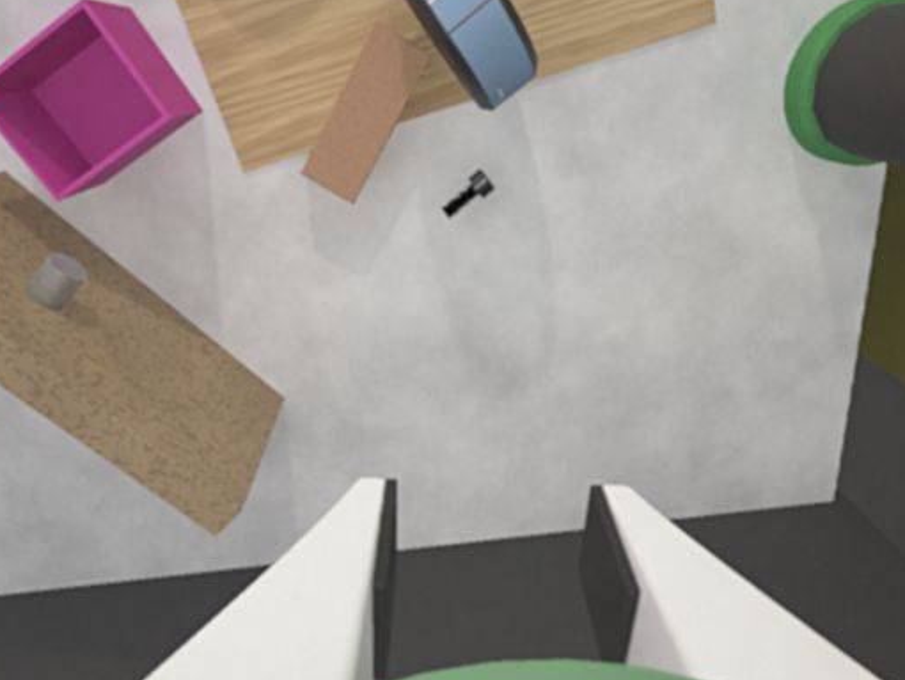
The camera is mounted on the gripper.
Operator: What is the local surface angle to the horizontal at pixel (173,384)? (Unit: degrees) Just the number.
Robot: 90
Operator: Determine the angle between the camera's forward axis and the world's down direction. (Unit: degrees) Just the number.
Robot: 21
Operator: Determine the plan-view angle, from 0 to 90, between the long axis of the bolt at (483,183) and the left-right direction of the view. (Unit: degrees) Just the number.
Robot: 38
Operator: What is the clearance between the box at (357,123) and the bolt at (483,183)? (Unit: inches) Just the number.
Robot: 2
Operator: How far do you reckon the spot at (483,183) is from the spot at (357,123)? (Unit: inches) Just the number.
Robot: 3
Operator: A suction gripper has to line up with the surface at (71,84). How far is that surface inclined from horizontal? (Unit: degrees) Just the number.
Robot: 0
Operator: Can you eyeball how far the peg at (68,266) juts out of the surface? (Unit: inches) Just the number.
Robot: 1
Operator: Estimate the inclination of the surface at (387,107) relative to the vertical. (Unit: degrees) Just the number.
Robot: 90
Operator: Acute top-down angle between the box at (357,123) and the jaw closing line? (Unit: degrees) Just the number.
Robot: 61
